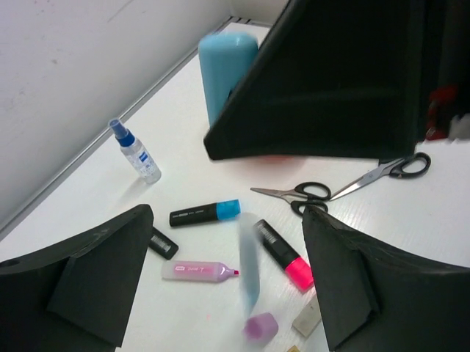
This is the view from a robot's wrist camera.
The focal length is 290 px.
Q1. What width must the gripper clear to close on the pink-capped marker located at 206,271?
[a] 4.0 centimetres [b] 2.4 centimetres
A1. b

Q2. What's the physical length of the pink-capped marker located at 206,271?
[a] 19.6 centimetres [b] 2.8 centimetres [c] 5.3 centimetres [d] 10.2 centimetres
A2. d

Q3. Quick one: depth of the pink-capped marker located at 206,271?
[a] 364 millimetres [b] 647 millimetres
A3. a

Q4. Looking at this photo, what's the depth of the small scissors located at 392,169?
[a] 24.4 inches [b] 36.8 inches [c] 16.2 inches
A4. c

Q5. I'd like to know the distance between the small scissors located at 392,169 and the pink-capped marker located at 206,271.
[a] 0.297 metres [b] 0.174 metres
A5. a

